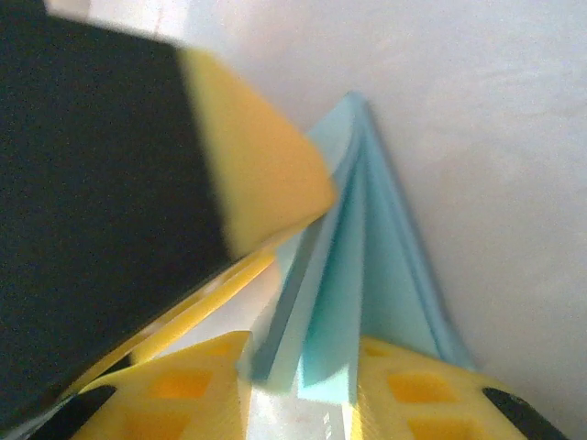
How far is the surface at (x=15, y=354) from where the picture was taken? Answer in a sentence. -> Looking through the camera, the surface at (x=15, y=354) is about 4.1 cm away.
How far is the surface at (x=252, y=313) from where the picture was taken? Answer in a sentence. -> Looking through the camera, the surface at (x=252, y=313) is about 14.1 cm away.
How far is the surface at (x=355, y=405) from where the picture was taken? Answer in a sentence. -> Looking through the camera, the surface at (x=355, y=405) is about 6.7 cm away.
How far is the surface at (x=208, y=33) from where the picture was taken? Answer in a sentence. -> Looking through the camera, the surface at (x=208, y=33) is about 17.0 cm away.
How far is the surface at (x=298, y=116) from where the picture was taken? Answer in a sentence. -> Looking through the camera, the surface at (x=298, y=116) is about 12.1 cm away.
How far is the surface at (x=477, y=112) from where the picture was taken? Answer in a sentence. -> Looking through the camera, the surface at (x=477, y=112) is about 7.7 cm away.
